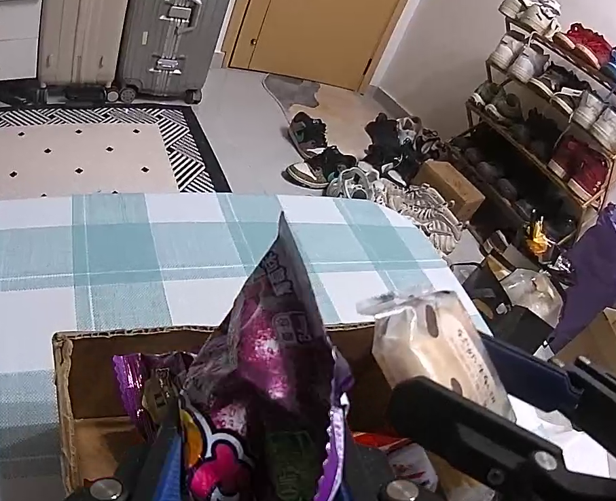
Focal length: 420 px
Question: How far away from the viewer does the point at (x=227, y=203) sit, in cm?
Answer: 43.1 centimeters.

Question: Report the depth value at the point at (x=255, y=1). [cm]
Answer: 177.3 centimeters.

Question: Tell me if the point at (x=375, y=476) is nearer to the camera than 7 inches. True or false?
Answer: True.

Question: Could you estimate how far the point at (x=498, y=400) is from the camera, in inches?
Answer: 5.3 inches.

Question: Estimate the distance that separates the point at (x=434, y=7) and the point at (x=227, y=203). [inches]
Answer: 87.7 inches.

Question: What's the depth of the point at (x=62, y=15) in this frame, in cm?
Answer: 104.9 centimeters.

